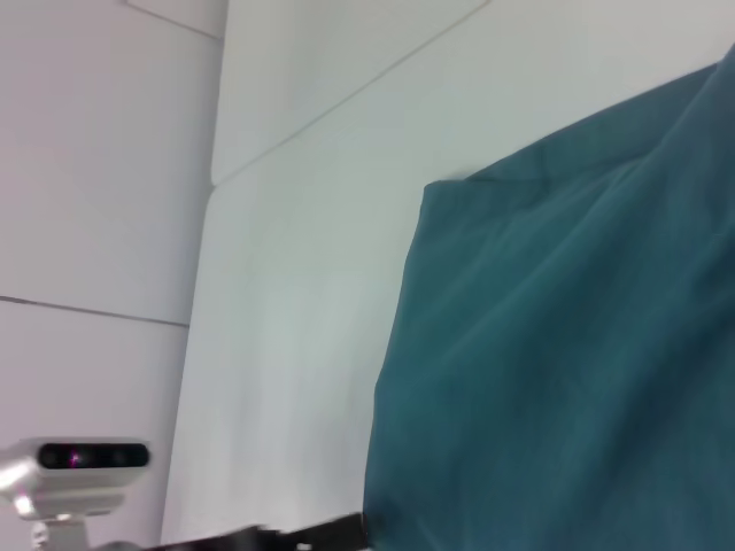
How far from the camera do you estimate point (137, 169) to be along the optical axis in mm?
855

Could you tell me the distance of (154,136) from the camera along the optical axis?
2.854 ft

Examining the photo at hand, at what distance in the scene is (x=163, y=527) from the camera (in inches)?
31.81

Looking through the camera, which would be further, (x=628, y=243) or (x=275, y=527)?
(x=275, y=527)

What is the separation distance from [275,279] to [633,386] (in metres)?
0.420

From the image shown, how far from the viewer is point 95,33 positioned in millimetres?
838

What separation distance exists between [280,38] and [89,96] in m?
0.253

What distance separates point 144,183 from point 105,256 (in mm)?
103

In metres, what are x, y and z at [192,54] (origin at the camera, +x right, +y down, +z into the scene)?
(-0.236, -0.289, 0.906)

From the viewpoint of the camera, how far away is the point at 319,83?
65.2 cm

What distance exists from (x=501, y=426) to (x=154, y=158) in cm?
65.8

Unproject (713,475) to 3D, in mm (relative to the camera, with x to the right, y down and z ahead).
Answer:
(134, 78, 277)

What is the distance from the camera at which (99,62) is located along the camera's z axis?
83.9 cm

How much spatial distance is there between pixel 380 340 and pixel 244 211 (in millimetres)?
328

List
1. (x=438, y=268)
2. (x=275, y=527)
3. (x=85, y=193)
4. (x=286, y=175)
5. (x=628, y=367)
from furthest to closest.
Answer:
(x=85, y=193), (x=286, y=175), (x=275, y=527), (x=438, y=268), (x=628, y=367)

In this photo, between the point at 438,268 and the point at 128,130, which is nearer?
the point at 438,268

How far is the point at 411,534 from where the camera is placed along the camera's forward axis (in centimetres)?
37.4

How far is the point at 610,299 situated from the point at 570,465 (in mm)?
78

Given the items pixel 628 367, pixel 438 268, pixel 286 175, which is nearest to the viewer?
pixel 628 367

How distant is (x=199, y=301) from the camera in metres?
0.839

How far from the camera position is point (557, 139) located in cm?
38.1

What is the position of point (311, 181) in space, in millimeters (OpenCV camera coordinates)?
(-57, -87, 630)
